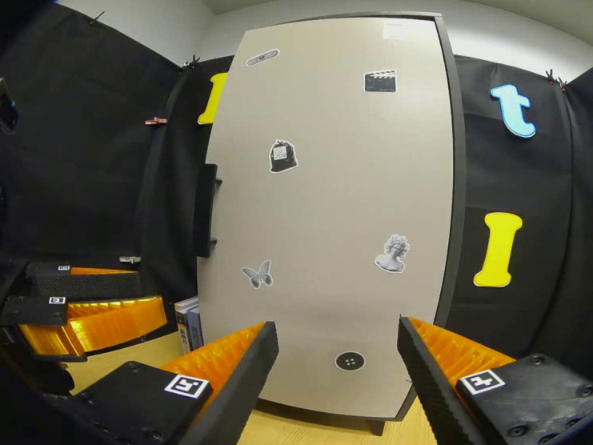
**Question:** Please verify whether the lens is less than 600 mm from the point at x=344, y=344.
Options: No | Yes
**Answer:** Yes

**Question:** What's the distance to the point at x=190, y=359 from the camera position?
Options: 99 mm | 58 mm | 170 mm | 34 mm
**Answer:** 99 mm

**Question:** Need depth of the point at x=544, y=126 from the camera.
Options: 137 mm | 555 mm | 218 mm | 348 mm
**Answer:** 555 mm

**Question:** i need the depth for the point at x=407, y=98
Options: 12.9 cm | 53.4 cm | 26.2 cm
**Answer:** 26.2 cm

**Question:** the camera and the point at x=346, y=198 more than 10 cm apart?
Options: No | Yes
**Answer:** Yes

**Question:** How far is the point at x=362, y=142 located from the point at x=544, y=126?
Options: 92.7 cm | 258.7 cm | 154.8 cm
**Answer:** 92.7 cm

